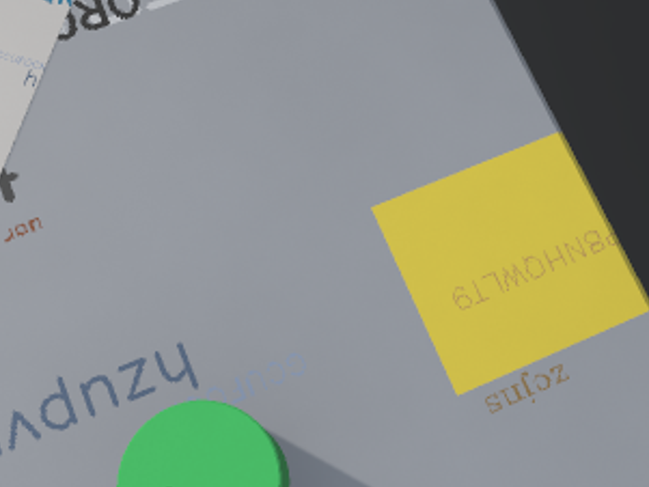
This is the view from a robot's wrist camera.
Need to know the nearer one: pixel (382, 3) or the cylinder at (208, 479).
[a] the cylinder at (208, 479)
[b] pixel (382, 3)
[a] the cylinder at (208, 479)
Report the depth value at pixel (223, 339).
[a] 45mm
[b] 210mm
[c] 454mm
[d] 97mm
[b] 210mm
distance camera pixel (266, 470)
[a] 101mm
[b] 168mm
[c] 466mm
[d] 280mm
[b] 168mm
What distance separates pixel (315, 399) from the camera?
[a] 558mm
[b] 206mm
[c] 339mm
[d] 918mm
[b] 206mm
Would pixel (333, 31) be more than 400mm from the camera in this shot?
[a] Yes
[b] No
[b] No
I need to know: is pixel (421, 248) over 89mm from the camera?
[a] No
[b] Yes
[b] Yes
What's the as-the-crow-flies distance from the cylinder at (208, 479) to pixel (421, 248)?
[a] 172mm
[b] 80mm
[b] 80mm
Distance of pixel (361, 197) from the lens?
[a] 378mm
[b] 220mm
[b] 220mm
